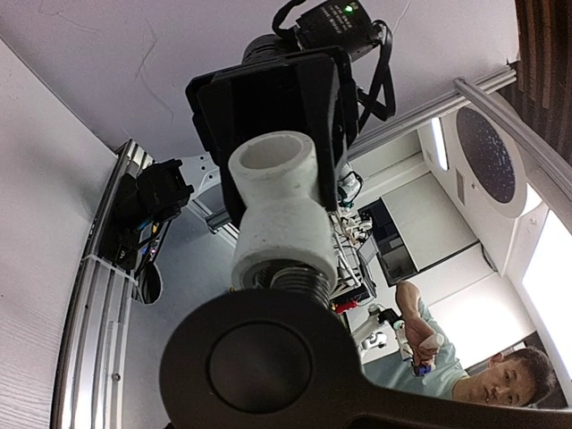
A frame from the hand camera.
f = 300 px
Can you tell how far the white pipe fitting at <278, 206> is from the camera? 10.3 centimetres
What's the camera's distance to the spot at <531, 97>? 171.5 centimetres
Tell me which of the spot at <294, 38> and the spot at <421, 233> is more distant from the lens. the spot at <421, 233>
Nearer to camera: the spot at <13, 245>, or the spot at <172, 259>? the spot at <13, 245>
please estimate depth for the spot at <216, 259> 74.9 centimetres
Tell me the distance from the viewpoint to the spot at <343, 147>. 16.9 centimetres
